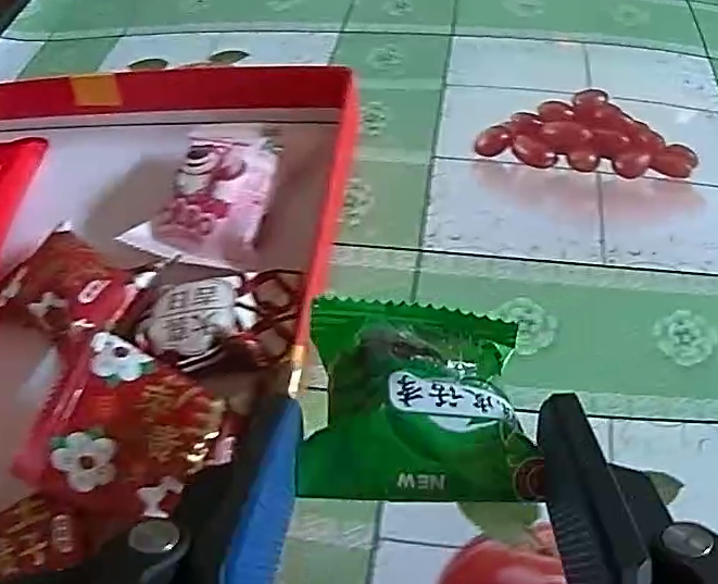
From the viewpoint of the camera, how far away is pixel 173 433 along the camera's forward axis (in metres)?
0.178

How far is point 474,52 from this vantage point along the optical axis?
12.17 inches

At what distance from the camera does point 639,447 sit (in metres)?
0.190

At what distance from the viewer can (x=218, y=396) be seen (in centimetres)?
18.8

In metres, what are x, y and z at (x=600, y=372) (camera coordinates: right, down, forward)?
(0.078, 0.027, 0.207)

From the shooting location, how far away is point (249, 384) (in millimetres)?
195

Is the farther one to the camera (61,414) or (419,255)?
(419,255)

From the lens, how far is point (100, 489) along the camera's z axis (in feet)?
0.552

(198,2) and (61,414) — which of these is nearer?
(61,414)

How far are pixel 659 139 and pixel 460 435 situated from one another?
209 mm

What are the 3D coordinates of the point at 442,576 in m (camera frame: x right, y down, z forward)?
(0.022, 0.081, 0.176)

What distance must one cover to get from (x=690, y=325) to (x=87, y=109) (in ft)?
0.900

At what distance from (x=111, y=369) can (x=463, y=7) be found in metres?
0.264

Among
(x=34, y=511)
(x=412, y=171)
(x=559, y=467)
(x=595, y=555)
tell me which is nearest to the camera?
(x=595, y=555)

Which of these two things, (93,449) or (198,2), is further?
(198,2)

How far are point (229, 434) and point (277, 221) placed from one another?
91 mm

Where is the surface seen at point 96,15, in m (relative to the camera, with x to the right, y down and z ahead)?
(-0.171, -0.172, 0.378)

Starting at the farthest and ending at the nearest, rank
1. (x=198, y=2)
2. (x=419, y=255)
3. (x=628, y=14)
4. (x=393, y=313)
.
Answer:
(x=198, y=2)
(x=628, y=14)
(x=419, y=255)
(x=393, y=313)

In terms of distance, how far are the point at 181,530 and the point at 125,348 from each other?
0.394 ft

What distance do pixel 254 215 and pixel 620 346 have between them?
0.133m

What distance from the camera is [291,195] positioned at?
25.2 cm

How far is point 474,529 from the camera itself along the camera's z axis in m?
0.183

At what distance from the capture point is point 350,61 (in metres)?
0.315
